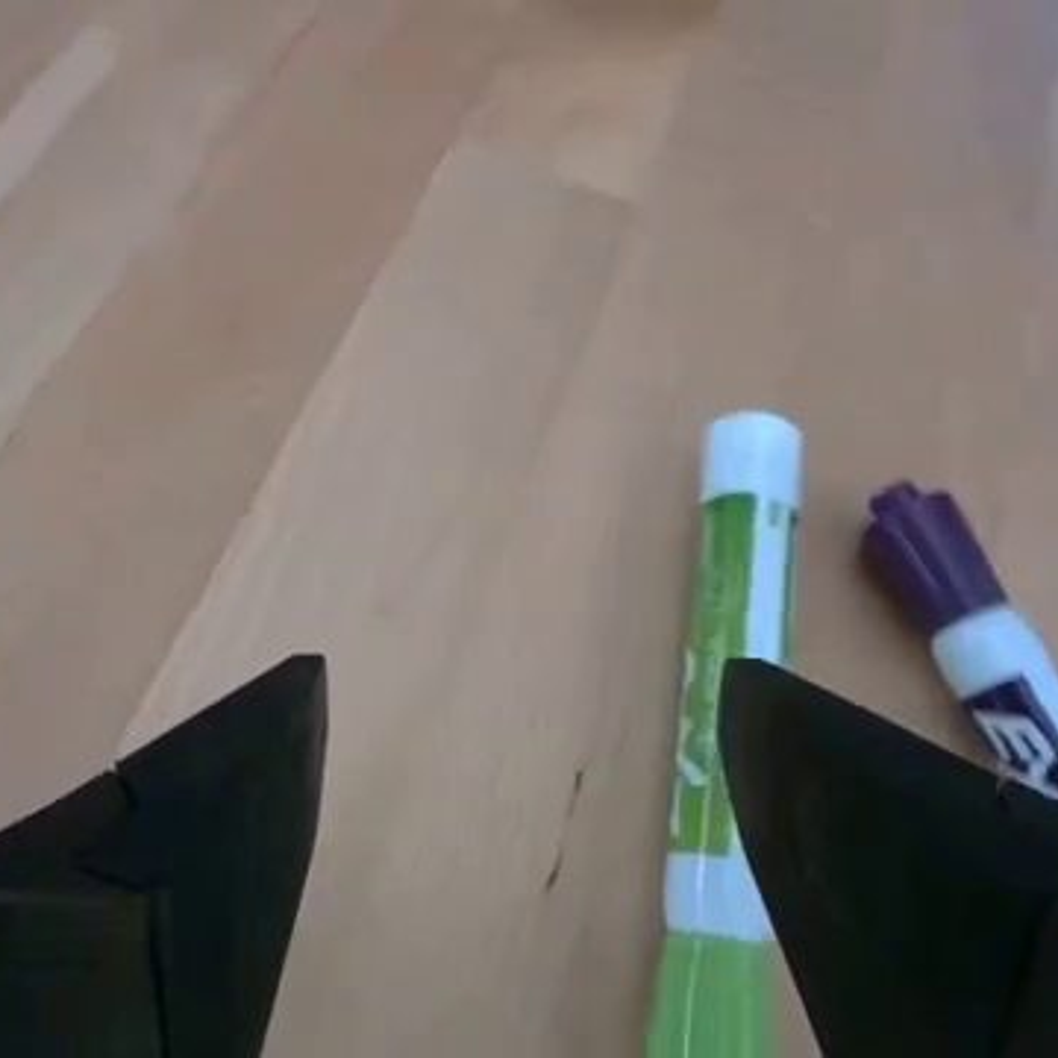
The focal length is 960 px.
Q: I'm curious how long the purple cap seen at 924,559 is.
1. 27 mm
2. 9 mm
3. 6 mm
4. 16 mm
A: 1.
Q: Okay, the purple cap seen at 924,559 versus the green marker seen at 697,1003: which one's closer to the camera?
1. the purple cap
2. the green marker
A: 2.
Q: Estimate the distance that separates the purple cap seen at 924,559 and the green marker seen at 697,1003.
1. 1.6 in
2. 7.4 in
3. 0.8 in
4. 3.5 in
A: 4.
